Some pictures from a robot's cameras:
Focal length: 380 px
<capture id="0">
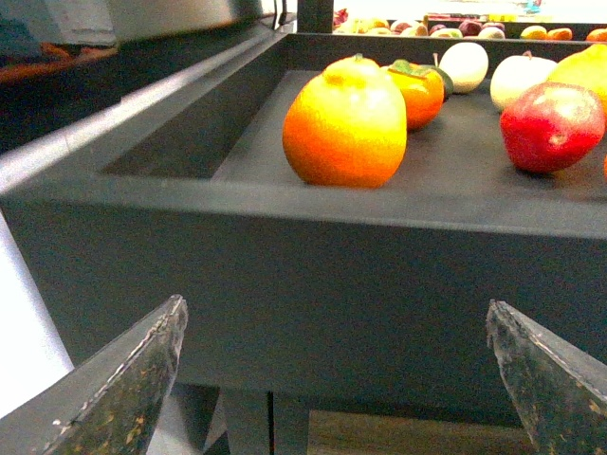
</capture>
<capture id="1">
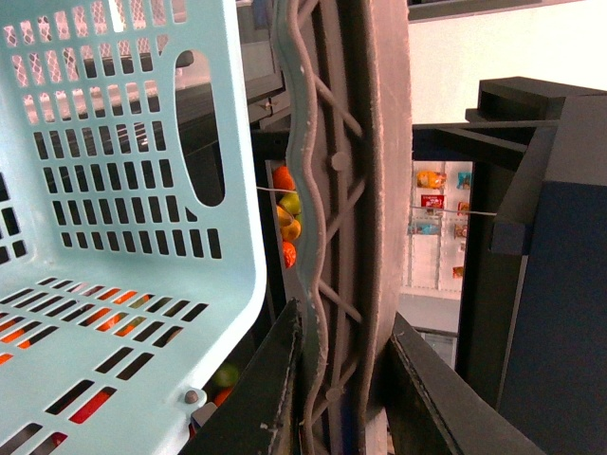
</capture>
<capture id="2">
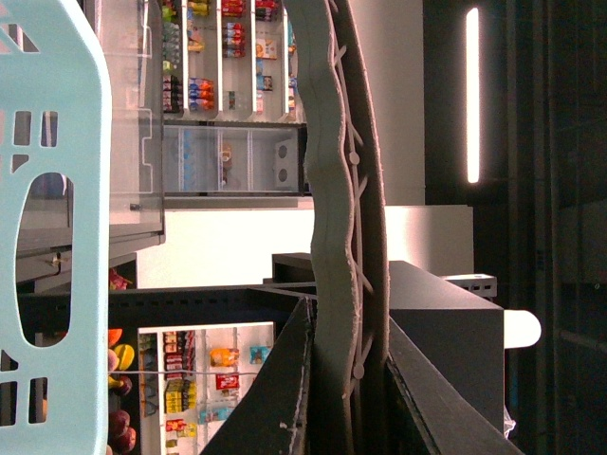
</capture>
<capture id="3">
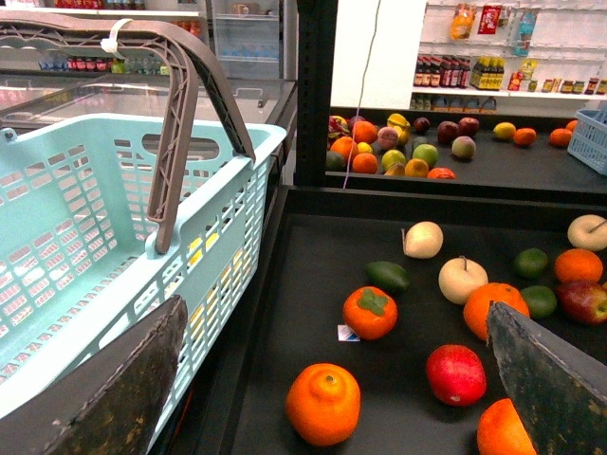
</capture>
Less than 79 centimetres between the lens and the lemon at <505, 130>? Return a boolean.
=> false
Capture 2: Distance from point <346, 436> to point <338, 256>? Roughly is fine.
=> 3 centimetres
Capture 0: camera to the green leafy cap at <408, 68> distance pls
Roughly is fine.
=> 41 centimetres
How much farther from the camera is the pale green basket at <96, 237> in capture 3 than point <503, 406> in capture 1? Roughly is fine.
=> 11 centimetres
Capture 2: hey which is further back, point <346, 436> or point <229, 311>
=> point <229, 311>
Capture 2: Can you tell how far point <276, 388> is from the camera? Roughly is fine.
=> 6 centimetres
